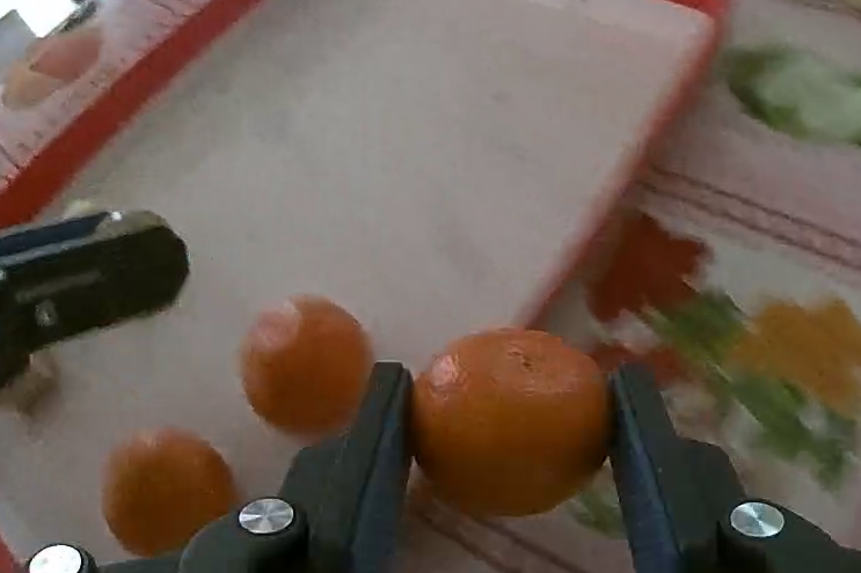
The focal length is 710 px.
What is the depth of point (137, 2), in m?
0.34
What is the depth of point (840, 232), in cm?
20.3
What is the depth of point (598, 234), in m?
0.19
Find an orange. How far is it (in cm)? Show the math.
Position in the image: (509, 412)
Edge pixels: (413, 422), (610, 422)
Apparent size = 610 - 413 = 197 px
Physical size ≈ 3.1 cm
Distance from the camera = focal length * physical size / apparent size = 710 * 3.1 / 197 = 11.2 cm
